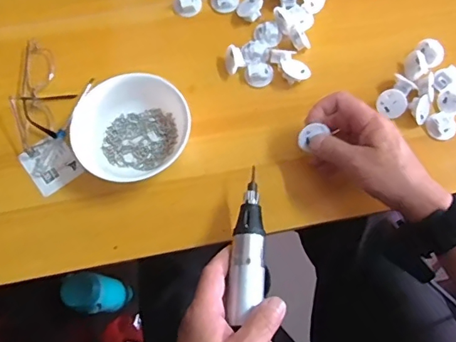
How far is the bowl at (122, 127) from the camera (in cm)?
50.6
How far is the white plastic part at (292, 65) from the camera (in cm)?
54.9
